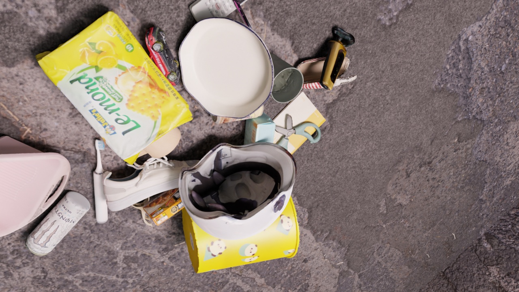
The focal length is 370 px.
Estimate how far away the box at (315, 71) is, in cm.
93.3
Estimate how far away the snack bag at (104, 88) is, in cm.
67.1
